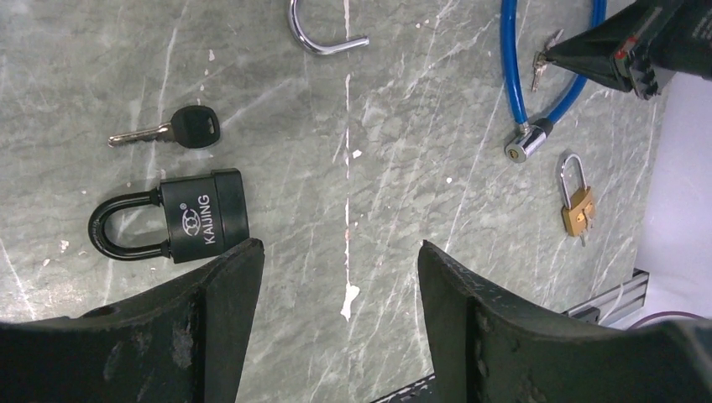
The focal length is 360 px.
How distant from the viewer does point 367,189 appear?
1.033 feet

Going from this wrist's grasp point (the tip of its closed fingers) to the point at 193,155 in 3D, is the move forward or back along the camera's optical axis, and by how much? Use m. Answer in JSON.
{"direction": "forward", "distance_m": 0.089}

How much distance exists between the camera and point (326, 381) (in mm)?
336

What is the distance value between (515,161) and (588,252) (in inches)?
10.62

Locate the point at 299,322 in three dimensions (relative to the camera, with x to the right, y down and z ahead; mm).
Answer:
(-47, 101, 307)

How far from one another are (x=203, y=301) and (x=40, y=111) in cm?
18.5

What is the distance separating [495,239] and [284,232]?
0.854ft

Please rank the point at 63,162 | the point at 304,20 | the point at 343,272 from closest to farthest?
the point at 63,162, the point at 304,20, the point at 343,272

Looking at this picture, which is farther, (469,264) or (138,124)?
(469,264)

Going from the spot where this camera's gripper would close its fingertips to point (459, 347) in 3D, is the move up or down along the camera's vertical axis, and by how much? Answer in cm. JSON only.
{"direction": "down", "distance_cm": 1.8}

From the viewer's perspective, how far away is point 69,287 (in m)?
0.218

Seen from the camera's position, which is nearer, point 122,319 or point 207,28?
point 122,319

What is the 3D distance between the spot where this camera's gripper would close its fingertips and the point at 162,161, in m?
0.148

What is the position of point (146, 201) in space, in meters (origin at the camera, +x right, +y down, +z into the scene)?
(-0.125, -0.001, 0.216)

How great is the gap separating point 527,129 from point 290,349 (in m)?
0.325

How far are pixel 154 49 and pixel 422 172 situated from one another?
23.3 centimetres

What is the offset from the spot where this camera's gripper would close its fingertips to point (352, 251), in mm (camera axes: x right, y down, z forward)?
(4, 25, 171)

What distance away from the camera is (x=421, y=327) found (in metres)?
0.387

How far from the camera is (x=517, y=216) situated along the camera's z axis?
43.5 centimetres

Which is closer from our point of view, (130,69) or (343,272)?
(130,69)

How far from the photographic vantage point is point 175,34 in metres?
0.219

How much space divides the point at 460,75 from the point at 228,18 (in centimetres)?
21.3

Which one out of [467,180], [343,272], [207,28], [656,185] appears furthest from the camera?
[656,185]

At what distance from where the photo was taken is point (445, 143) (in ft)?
1.151

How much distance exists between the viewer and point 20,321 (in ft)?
0.708

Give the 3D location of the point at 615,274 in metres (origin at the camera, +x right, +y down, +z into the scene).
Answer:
(0.448, 0.121, 0.616)

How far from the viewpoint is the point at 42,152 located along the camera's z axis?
0.198 metres
